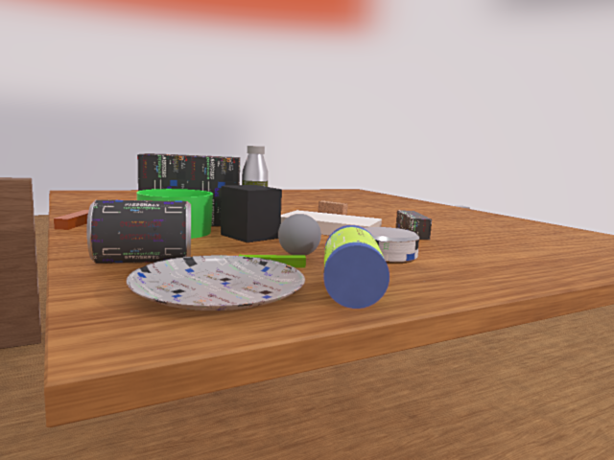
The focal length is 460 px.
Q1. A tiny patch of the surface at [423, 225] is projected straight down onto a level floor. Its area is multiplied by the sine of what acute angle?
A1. 0 deg

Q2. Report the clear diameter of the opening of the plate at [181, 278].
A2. 17cm

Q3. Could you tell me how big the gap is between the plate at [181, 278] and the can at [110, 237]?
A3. 1cm

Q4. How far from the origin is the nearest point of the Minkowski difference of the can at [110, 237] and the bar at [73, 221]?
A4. 19cm

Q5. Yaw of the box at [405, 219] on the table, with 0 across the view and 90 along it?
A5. 86 deg

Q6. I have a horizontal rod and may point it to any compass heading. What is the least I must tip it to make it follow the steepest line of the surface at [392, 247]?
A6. 90 deg

